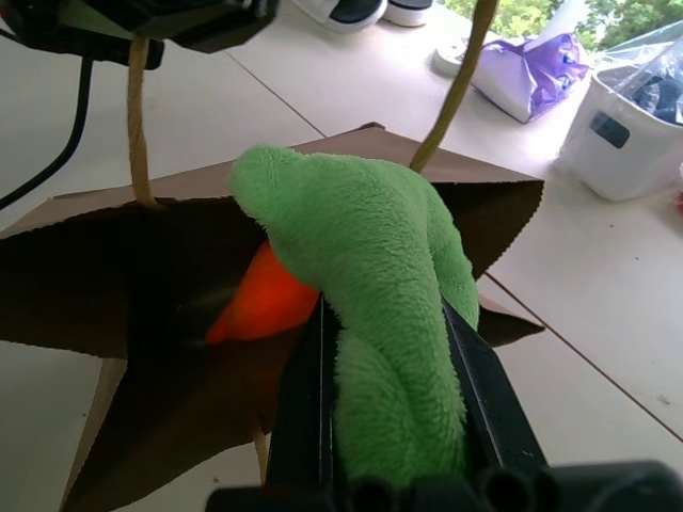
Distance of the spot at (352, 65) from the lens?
Around 532 millimetres.

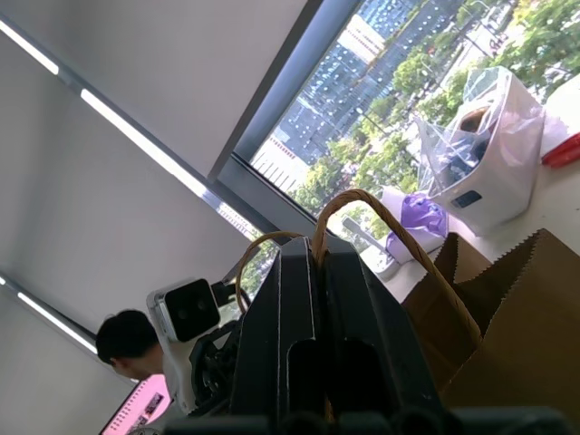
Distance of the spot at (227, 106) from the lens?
Around 1013 millimetres.

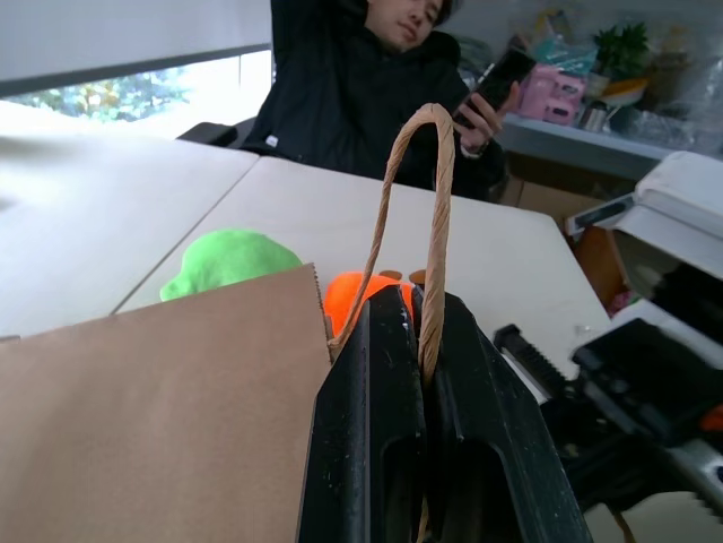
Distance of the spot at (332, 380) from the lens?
Around 66 millimetres.

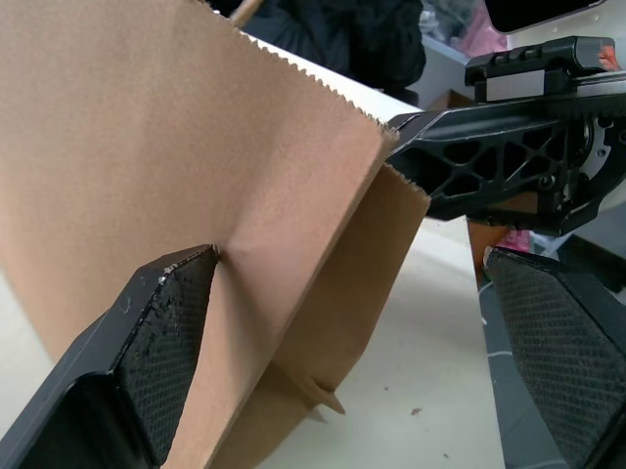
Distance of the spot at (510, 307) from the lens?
Around 89 millimetres.

